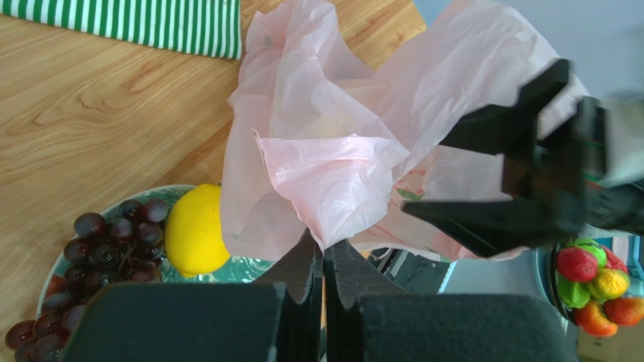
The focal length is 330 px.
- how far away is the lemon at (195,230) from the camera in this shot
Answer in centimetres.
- 28.6 cm.
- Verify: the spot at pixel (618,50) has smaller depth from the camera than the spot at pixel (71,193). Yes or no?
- No.
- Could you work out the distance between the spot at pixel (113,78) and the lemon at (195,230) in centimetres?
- 18.3 cm.
